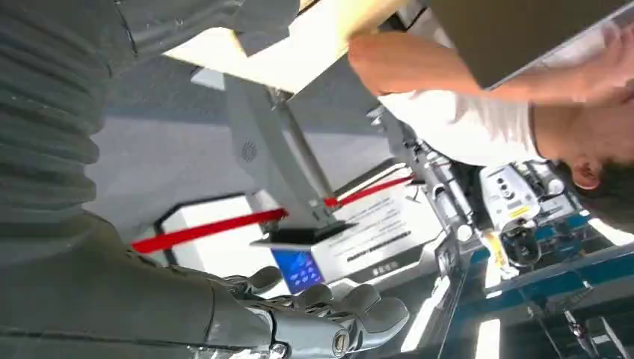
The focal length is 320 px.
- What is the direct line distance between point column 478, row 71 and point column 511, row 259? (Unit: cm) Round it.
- ~215cm
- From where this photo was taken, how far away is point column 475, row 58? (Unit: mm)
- Point column 475, row 58 sits about 234mm away.
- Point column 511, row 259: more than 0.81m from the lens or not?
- Yes.
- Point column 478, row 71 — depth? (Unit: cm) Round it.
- It's 23cm away.
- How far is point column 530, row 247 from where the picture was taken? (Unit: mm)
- 1982mm from the camera.
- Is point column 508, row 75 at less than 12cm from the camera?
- No.
